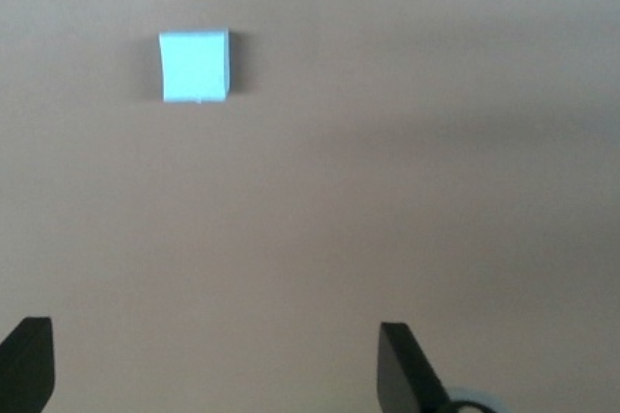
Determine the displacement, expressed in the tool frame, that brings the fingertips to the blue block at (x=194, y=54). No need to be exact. Left: 4 centimeters; up: 11 centimeters; forward: 34 centimeters.
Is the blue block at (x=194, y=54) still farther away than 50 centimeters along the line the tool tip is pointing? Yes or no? No.
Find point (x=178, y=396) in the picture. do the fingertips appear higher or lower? Higher.
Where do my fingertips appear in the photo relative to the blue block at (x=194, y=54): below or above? Below.
